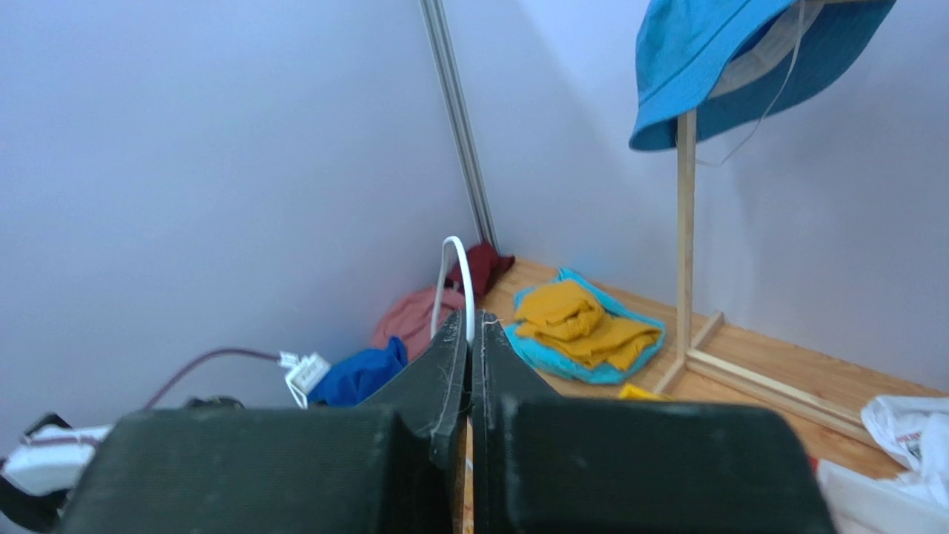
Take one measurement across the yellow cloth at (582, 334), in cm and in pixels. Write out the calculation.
True size ≈ 11.1 cm
Opposite edges: (571, 358), (598, 302)
Apparent size = √((598 - 571)² + (358 - 302)²) = 62 px
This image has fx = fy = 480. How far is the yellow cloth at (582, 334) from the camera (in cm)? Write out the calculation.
Distance from the camera = focal length × true size / apparent size = 480 × 11.1 / 62 = 85.9 cm
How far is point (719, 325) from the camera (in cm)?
85.9
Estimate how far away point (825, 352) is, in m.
0.762
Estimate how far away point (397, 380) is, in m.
0.090
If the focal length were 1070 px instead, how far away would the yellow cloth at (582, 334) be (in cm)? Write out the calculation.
Distance from the camera = focal length × true size / apparent size = 1070 × 11.1 / 62 = 191.6 cm
